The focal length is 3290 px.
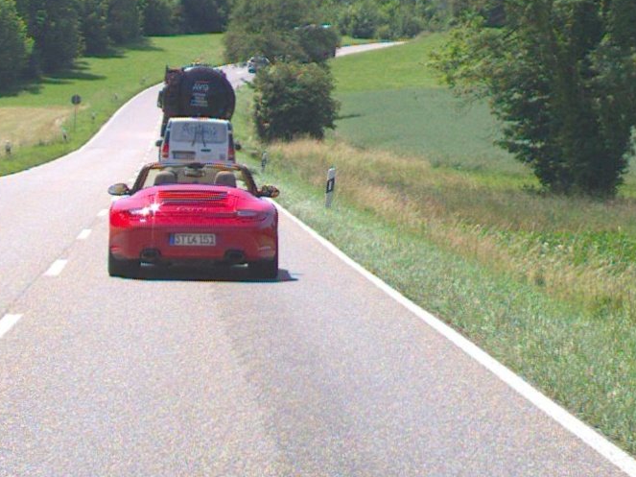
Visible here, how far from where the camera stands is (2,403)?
61.4 ft

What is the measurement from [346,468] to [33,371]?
6.24m

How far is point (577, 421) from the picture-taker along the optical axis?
18092mm

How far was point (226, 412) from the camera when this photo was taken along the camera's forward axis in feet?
59.8

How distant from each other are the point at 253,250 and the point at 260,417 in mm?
16356

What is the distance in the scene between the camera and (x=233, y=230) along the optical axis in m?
34.0

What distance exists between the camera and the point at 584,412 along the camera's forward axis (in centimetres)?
1858

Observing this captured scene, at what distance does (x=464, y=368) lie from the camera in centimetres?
2194

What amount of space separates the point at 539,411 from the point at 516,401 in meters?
0.76

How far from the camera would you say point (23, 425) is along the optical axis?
17344mm

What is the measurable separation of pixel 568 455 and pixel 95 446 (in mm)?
2328

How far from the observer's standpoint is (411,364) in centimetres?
2231

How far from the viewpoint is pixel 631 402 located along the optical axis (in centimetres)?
1838

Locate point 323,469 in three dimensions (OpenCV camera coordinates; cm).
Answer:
(3, 107, 1531)

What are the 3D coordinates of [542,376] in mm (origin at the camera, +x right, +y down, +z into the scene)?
(1460, 891, 21380)

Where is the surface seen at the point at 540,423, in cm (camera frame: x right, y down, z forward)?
(121, 100, 1791)
